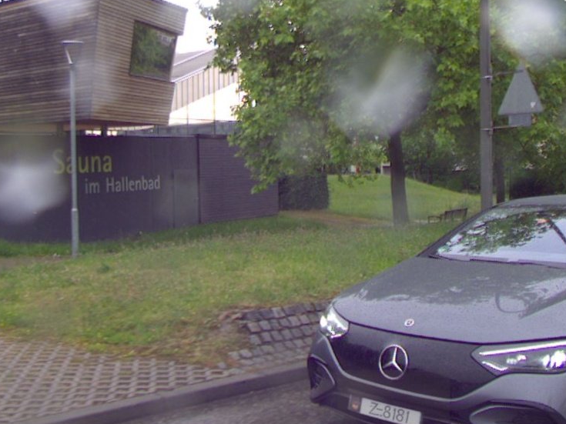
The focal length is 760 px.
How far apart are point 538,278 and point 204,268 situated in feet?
16.9

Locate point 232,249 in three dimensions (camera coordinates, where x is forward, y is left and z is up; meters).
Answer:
(11.03, 0.74, -0.52)

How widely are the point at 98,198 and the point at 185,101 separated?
1425 inches

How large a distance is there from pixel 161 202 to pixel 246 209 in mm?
5024

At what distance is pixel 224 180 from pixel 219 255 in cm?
1938

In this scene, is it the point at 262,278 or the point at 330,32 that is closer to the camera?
the point at 262,278

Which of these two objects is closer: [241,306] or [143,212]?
[241,306]

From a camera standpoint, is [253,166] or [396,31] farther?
[253,166]

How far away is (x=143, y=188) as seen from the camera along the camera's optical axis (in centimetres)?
2582

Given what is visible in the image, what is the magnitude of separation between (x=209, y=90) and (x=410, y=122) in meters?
38.1

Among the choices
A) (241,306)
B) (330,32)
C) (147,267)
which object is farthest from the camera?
(330,32)

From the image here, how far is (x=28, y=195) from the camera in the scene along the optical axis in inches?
859

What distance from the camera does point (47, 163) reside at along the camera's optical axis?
2238 cm

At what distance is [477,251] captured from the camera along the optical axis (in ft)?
18.4

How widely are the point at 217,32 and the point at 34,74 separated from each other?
5.63 m

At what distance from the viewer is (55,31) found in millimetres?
20889

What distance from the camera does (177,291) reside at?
776cm

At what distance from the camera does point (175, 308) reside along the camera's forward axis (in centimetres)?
722

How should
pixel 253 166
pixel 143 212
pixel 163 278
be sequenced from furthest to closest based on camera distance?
pixel 143 212, pixel 253 166, pixel 163 278

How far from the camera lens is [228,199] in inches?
1174

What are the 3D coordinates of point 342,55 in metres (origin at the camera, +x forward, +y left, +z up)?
(16.79, -1.27, 3.29)

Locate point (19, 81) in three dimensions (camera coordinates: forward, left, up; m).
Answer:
(21.97, 7.82, 3.72)

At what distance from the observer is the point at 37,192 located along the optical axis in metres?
22.1
